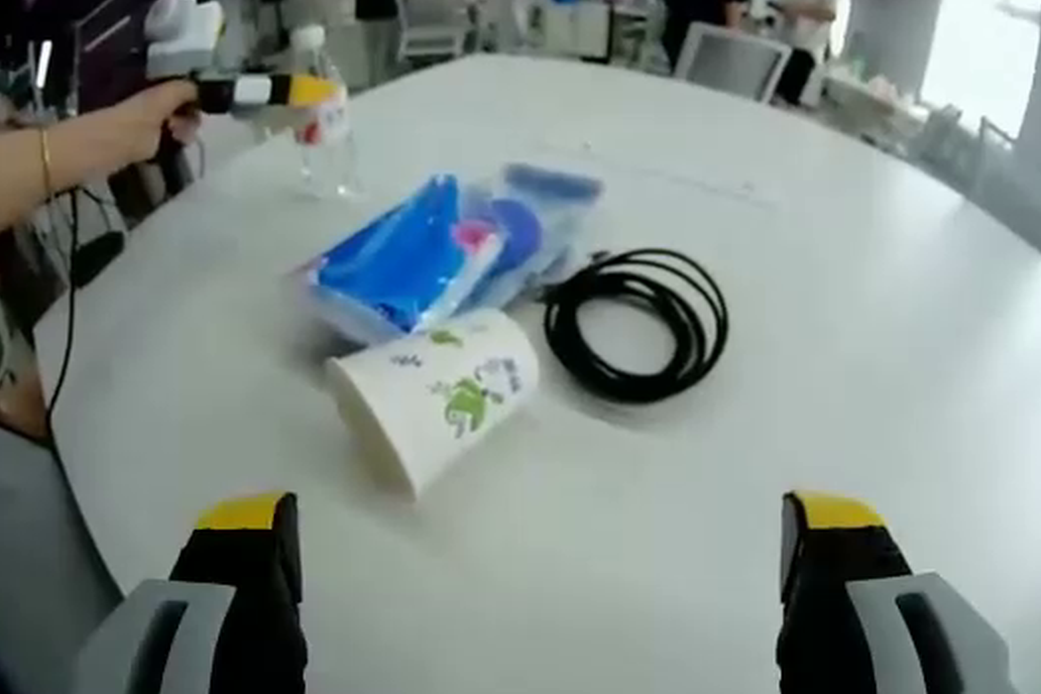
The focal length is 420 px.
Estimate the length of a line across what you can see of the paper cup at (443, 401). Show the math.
True size ≈ 5.2 cm
Opposite edges: (421, 334), (461, 454)
Apparent size = sqrt((461 - 421)^2 + (454 - 334)^2) = 126 px
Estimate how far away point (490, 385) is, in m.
0.173
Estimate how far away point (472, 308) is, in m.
0.249
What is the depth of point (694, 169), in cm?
44.2
